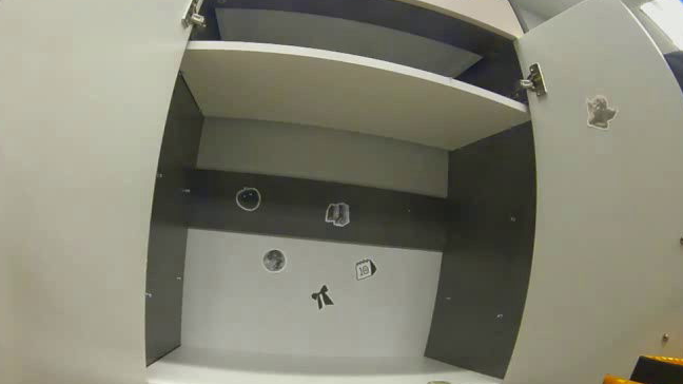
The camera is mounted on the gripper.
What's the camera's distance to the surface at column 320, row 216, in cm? Roughly 56.3 centimetres.
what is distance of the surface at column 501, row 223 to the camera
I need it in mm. Looks like 428 millimetres.
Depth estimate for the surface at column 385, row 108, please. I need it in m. Its depth is about 0.462 metres.
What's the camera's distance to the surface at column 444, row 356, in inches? 18.5 inches, roughly.
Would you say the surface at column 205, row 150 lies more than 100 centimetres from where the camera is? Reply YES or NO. NO.
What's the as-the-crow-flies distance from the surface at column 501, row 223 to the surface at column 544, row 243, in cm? Roughly 9.0 centimetres.
